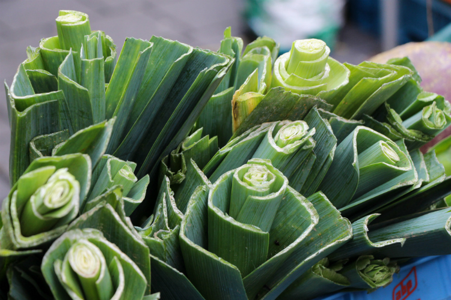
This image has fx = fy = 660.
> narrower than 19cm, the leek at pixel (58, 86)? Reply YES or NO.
YES
